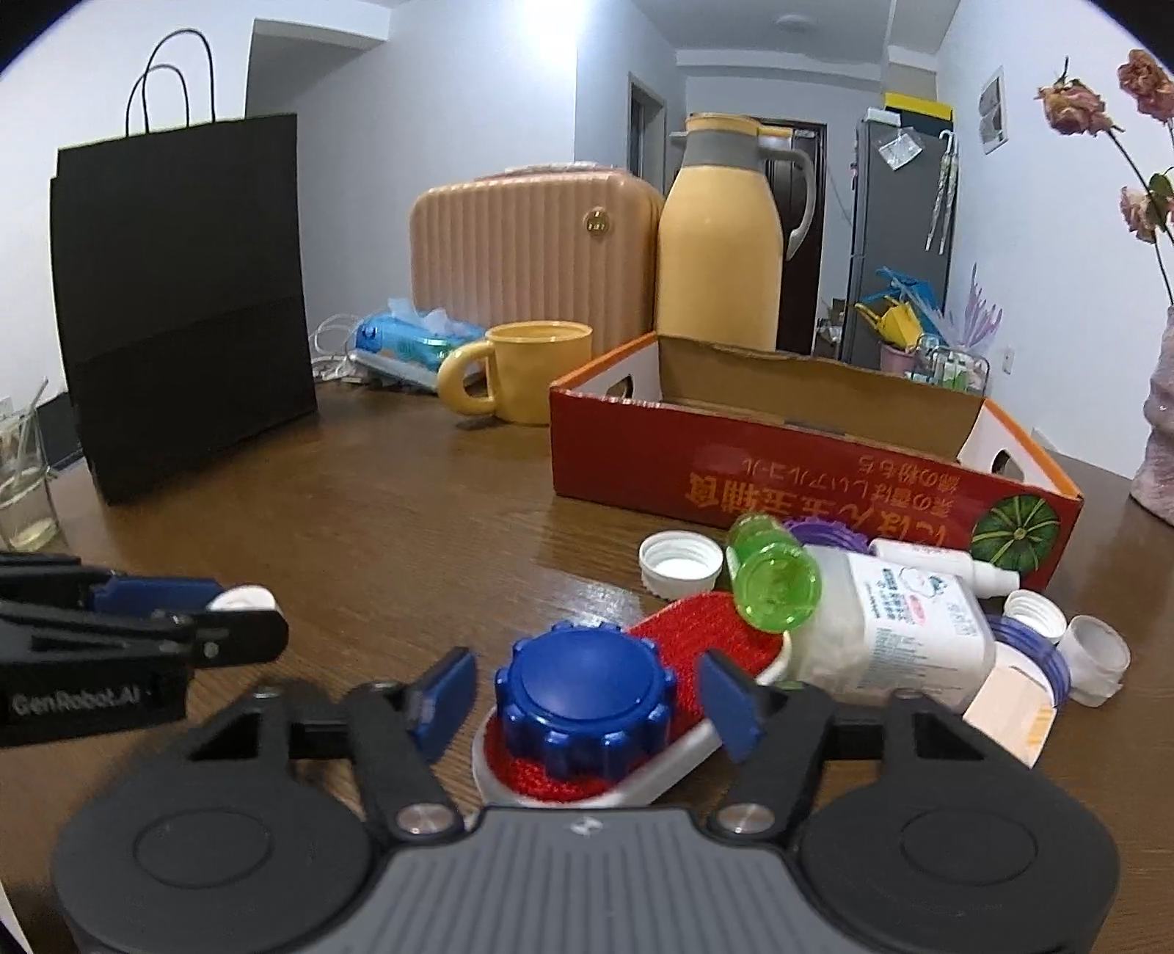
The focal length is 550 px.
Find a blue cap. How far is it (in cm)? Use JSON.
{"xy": [585, 697], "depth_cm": 14.3}
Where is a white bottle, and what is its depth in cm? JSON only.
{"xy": [984, 577], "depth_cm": 23.5}
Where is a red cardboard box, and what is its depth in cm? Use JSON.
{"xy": [679, 428], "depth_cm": 29.0}
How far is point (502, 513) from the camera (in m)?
0.33
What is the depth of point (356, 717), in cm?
8.0
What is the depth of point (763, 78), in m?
3.16
